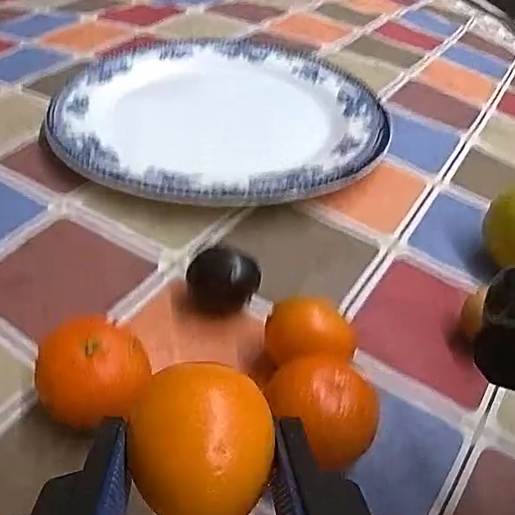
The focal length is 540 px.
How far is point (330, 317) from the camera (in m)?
0.192
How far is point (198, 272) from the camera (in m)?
0.216
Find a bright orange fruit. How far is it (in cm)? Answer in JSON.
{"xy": [198, 426], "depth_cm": 10.0}
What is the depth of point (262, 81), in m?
0.373
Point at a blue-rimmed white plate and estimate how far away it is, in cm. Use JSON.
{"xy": [188, 120], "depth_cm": 33.2}
